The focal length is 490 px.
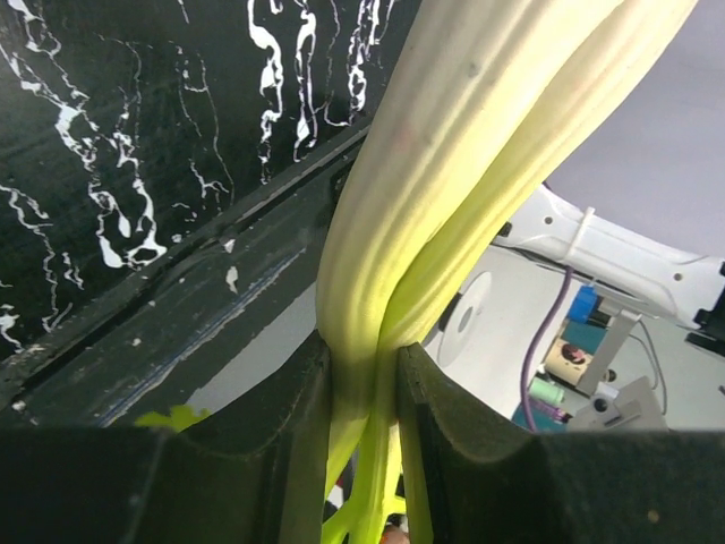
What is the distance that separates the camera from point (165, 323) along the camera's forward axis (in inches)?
14.26

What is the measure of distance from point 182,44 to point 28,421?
0.797ft

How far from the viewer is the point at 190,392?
417 millimetres

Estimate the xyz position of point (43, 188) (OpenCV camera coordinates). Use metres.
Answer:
(-0.159, -0.041, 0.245)

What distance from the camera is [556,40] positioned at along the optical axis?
92 mm

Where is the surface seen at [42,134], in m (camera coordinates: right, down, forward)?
(-0.152, -0.066, 0.234)

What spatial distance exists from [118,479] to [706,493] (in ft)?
0.121

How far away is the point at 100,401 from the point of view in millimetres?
339

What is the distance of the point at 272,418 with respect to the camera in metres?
0.077

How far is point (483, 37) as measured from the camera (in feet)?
0.305

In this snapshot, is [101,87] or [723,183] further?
[723,183]

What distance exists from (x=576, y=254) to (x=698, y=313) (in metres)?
0.113

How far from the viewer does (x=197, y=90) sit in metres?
0.297

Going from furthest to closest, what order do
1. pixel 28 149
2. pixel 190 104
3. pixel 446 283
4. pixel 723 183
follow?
pixel 723 183, pixel 190 104, pixel 28 149, pixel 446 283

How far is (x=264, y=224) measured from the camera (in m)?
0.412

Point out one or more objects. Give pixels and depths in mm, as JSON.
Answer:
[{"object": "stalk", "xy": [432, 192], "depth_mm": 109}]

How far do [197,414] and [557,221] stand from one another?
14.54 inches

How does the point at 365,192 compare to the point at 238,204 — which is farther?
the point at 238,204
